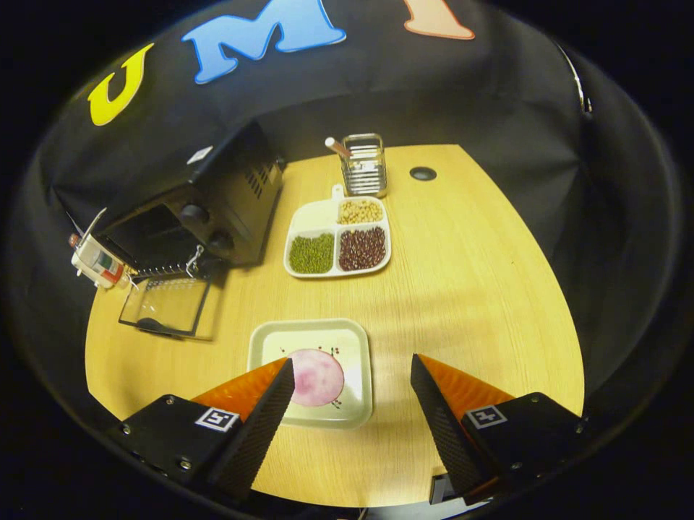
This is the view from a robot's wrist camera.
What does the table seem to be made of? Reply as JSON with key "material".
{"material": "wood"}
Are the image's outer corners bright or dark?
The outer corners of the image are dark.
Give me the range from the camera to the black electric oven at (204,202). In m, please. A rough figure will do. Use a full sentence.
From where the picture was taken, the black electric oven at (204,202) is about 0.22 m away.
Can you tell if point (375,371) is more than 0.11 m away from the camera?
yes
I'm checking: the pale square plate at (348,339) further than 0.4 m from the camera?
no
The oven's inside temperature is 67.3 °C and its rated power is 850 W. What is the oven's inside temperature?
The oven's inside temperature is 67.3 °C.
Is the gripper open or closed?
The gripper is open.
